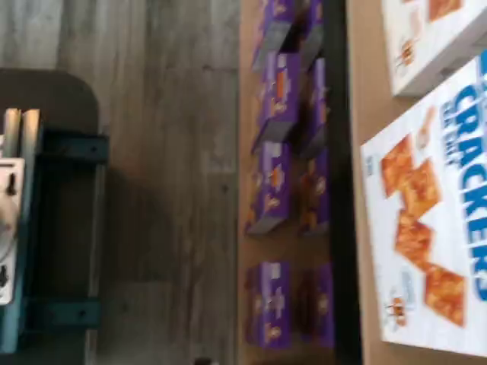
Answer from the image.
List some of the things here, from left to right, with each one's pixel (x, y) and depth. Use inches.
purple box: [268, 321], 29.4 in
purple box: [270, 198], 31.5 in
purple box: [277, 17], 34.8 in
purple box: [278, 112], 33.1 in
purple box: [311, 45], 38.5 in
purple box: [313, 188], 35.4 in
purple box: [313, 140], 36.2 in
purple box: [315, 302], 33.4 in
white cracker box: [424, 174], 10.3 in
white cracker box: [428, 41], 12.4 in

